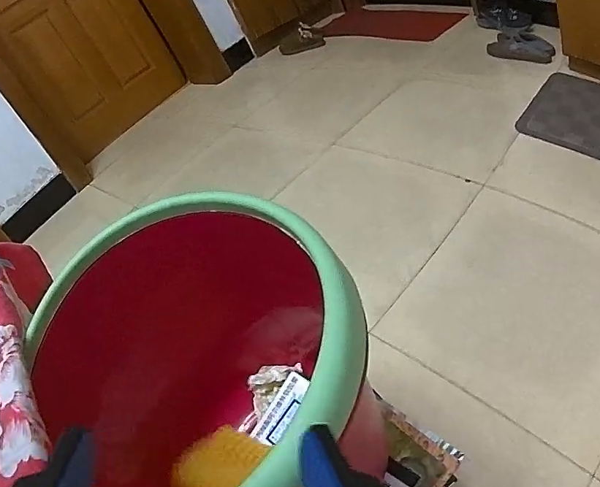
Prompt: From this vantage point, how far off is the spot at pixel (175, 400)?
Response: about 39.5 cm

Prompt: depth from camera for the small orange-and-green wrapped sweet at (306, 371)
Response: I can't find the small orange-and-green wrapped sweet in this picture.

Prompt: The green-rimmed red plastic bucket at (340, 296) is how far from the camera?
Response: about 20.5 cm

